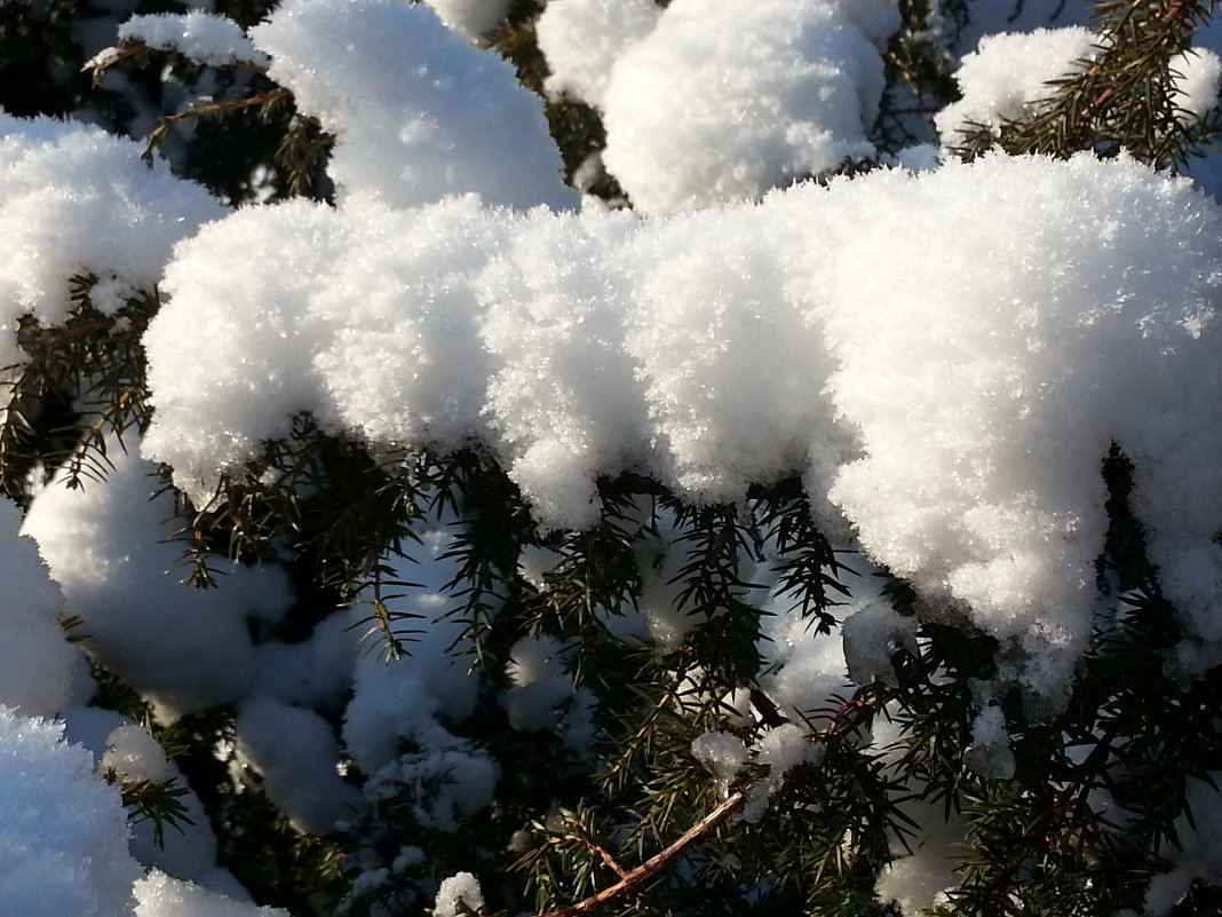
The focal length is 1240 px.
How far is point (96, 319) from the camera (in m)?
0.481
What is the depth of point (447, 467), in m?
0.424
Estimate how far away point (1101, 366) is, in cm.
38.2
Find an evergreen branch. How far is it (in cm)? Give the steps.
Position in the image: (142, 55)
Edges: (88, 60), (267, 70)
Size in the image = √((267 − 88)² + (70 − 60)²) = 179 px
Physical size ≈ 8.0 cm
Distance = focal length × physical size ÷ size in the image = 1240 × 8.0 ÷ 179 = 55.4 cm
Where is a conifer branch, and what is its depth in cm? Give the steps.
Position in the image: (208, 111)
Edges: (144, 140), (287, 89)
Size in the image = √((287 − 144)² + (140 − 89)²) = 152 px
Physical size ≈ 6.7 cm
Distance = focal length × physical size ÷ size in the image = 1240 × 6.7 ÷ 152 = 54.7 cm
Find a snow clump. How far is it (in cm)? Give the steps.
Position in the image: (196, 37)
Edges: (123, 24), (269, 58)
Size in the image = √((269 − 123)² + (58 − 24)²) = 150 px
Physical size ≈ 6.9 cm
Distance = focal length × physical size ÷ size in the image = 1240 × 6.9 ÷ 150 = 57.0 cm
